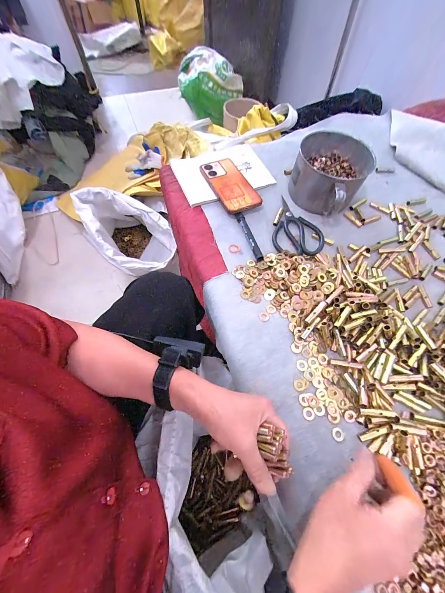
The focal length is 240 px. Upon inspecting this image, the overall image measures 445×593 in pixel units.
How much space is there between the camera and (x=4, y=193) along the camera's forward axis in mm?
788

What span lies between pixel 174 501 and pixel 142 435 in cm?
10.5

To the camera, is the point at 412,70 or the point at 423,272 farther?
the point at 412,70

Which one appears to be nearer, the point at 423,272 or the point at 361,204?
the point at 423,272

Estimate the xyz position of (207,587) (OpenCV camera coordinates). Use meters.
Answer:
(-0.017, 0.348, 0.282)

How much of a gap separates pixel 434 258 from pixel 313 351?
0.313 metres

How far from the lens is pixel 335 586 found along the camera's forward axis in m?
0.202

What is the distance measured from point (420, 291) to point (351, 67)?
928 mm

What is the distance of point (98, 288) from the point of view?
88.3cm

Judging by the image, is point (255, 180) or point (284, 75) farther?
point (284, 75)

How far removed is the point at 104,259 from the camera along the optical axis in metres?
0.902

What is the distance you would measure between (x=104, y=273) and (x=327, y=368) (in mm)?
833

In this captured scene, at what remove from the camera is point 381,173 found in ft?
1.744

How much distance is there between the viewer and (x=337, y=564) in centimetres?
20.7

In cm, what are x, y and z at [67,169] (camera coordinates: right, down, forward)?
(-63.8, -52.4, 97.2)

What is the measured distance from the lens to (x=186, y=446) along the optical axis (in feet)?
1.185

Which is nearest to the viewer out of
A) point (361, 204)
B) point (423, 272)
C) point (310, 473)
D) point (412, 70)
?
point (310, 473)

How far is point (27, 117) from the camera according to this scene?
779 mm

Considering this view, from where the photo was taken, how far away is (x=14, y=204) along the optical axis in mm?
821

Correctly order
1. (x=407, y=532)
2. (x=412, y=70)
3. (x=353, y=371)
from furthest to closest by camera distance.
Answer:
(x=412, y=70), (x=353, y=371), (x=407, y=532)

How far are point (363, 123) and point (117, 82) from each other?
1.311 meters

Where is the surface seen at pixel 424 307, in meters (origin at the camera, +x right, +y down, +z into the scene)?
(0.345, 0.020, 0.403)

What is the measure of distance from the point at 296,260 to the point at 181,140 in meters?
0.813
